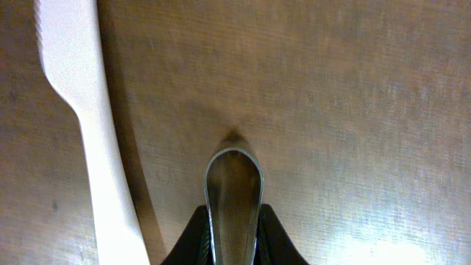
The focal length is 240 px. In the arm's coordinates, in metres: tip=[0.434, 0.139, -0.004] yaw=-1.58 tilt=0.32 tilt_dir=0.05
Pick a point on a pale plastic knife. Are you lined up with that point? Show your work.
Pale plastic knife: at (69, 44)
Spot straight below the gripper: (234, 206)
Error right in the picture: about -0.062 m
Error up in the picture: about 0.066 m
Picture right, in the arm's axes = (cos(yaw), sin(yaw)) = (cos(-1.58), sin(-1.58)) = (-0.009, -1.000)
Picture up, in the arm's axes = (-sin(yaw), cos(yaw)) = (1.000, -0.009)
Move = error right * picture right + error up * picture up = -0.062 * (-0.009, -1.000) + 0.066 * (1.000, -0.009) = (0.067, 0.061) m
Goal = tip + move = (0.434, 0.139) + (0.067, 0.061) = (0.501, 0.200) m
Length of the move = sqrt(0.067^2 + 0.061^2) = 0.091 m
Lined up (within 0.02 m)? 0.091 >= 0.02, so no
